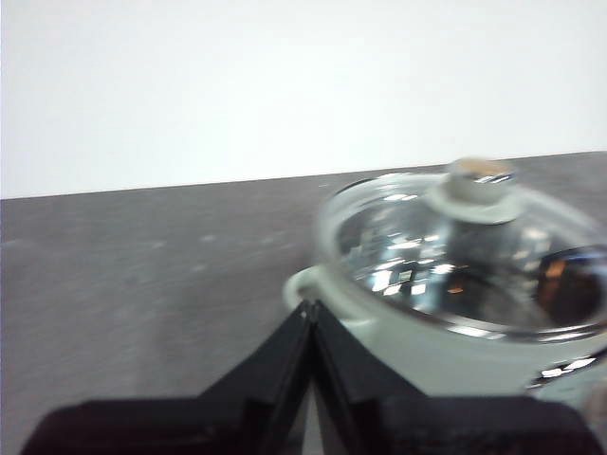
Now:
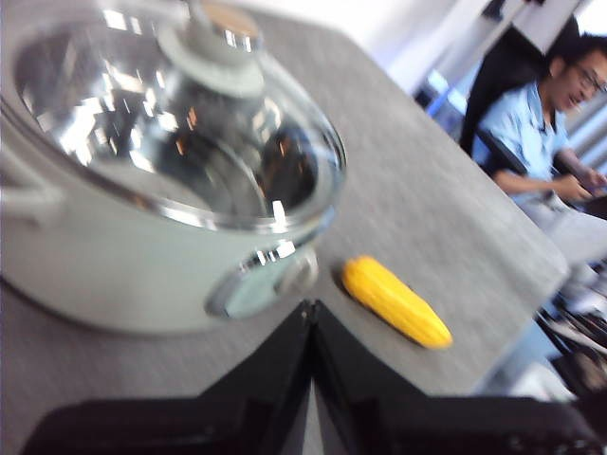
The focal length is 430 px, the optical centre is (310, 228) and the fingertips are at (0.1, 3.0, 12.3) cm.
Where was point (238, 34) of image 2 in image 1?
[496, 176]
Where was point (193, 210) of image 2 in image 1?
[476, 324]
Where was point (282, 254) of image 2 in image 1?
[577, 366]
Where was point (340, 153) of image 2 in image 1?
out of view
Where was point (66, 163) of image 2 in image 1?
[374, 298]
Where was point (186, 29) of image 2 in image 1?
[447, 185]
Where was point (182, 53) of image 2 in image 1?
[445, 203]
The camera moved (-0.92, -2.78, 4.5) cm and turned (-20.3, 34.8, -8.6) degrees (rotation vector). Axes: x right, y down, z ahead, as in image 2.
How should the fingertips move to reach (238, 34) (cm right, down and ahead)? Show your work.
Same point in image 1: (496, 176)
Lens distortion: small, but the parallax is too slight for a reliable depth
Estimated depth ≈ 24.6 cm
Right of the camera = (x − centre x) × depth / focal length = (238 − 310) × 24.6 / 430 = -4.1 cm
Down from the camera = (y − centre y) × depth / focal length = (34 − 228) × 24.6 / 430 = -11.1 cm
From the fingertips = (right, down, depth) − fingertips = (-4.1, -11.1, 24.6) − (0.1, 3.0, 12.3) = (-4.2, -14.1, 12.3) cm
Would closing now pinch that exact spot? no
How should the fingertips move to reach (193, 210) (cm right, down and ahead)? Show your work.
Same point in image 1: (476, 324)
Lens distortion: small
Without the rotation = (476, 324) rotated by (20.3, -34.8, 8.6) degrees = (199, 168)
Disparity in y = 168 − 210 = -42 px
Pixels from centre = 168 − 228 = -60 px
Depth = (focal length × move down − pixels from centre × move ahead) / disparity = (430 × (-2.78) − (-60) × 4.5) / (-42) = (-1195.4 − (-270)) / (-42) = -925.4 / (-42) = 22.0 cm
Right of the camera = (x − centre x) × depth / focal length = (193 − 310) × 22.0 / 430 = -6.0 cm
Down from the camera = (y − centre y) × depth / focal length = (210 − 228) × 22.0 / 430 = -0.9 cm
From the fingertips = (right, down, depth) − fingertips = (-6.0, -0.9, 22.0) − (0.1, 3.0, 12.3) = (-6.1, -3.9, 9.7) cm
Would closing now pinch that exact spot? no
